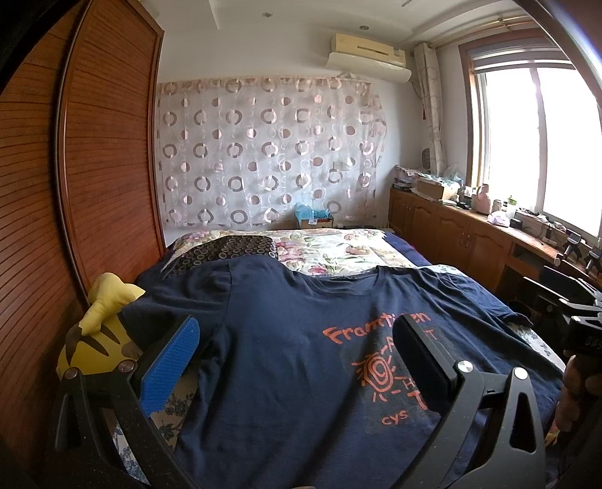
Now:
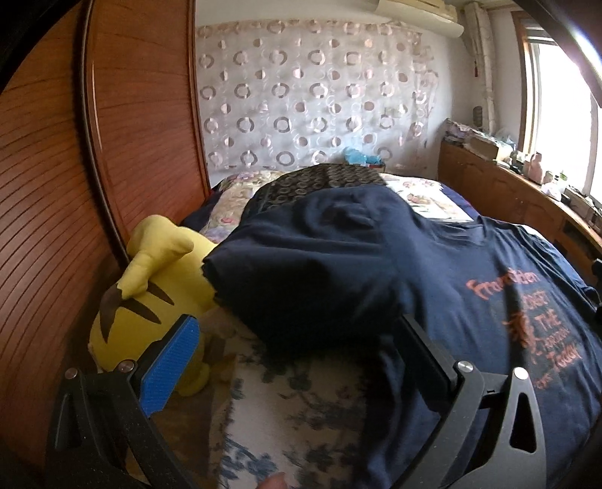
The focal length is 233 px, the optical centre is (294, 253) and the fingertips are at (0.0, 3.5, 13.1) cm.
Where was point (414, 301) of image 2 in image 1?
[229, 341]
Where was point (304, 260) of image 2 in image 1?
[166, 313]
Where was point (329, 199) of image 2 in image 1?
[209, 269]
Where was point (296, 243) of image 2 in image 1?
[173, 301]
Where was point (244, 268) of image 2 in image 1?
[137, 317]
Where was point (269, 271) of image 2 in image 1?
[148, 318]
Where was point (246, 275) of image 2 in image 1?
[139, 322]
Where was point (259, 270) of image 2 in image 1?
[143, 317]
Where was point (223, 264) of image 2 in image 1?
[127, 314]
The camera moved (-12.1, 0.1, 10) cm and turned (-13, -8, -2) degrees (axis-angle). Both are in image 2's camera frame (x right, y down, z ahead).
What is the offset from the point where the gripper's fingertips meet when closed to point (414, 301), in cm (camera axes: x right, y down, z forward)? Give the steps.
In image 1: (229, 341)
Lens distortion: too large to triangulate
Depth ~ 14.8 cm
Right of the camera ~ 8.5 cm
Down from the camera ~ 3.4 cm
From the fingertips = (right, down, depth) - fingertips = (8.5, 3.4, 14.8) - (0.0, 3.5, 13.1) = (8.5, -0.1, 1.7) cm
Between the fingers? no
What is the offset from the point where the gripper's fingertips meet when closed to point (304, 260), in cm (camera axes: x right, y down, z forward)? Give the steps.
In image 1: (166, 313)
Lens distortion: too large to triangulate
Depth ~ 15.9 cm
Right of the camera = (x - centre x) * depth / focal length = (304 - 294) * 15.9 / 233 = 0.7 cm
Down from the camera = (y - centre y) * depth / focal length = (260 - 253) * 15.9 / 233 = 0.5 cm
From the fingertips = (right, down, depth) - fingertips = (0.7, 0.5, 15.9) - (0.0, 3.5, 13.1) = (0.7, -3.0, 2.8) cm
Between the fingers? no
